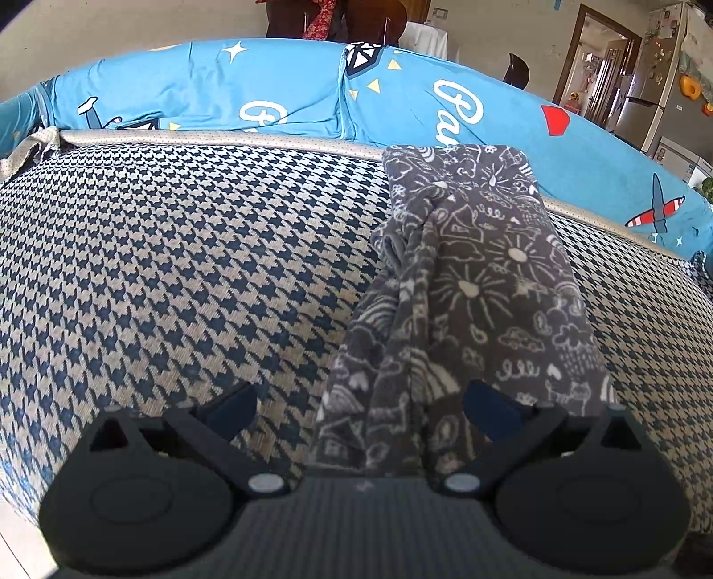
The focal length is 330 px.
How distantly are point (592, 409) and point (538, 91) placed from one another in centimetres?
422.2

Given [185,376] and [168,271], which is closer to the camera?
[185,376]

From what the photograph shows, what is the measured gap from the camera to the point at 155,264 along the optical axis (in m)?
0.25

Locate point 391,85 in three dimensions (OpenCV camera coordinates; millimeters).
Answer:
(42, -329, 411)

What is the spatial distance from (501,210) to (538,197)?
124 mm

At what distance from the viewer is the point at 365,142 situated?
0.46 metres

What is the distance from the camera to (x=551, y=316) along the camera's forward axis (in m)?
0.21

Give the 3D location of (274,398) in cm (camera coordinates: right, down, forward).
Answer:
(-5.3, 5.4, 18.6)

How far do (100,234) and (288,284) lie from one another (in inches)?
8.89

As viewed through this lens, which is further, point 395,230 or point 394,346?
point 395,230

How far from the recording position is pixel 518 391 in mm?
174

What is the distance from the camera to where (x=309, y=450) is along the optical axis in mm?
165

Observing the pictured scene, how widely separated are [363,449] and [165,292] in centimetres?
19.2

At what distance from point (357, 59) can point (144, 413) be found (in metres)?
0.51

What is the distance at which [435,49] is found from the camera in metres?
1.43

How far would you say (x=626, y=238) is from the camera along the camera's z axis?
1.523ft

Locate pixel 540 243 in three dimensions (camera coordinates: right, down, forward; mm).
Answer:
(166, -60, 277)

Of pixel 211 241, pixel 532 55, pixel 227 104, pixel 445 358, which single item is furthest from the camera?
pixel 532 55

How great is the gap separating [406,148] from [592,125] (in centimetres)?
38.9

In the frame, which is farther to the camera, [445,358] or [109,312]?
[109,312]

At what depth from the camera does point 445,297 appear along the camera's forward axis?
212 millimetres

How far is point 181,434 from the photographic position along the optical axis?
7.2 cm

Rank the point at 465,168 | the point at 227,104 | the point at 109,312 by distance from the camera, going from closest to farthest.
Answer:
the point at 109,312, the point at 465,168, the point at 227,104
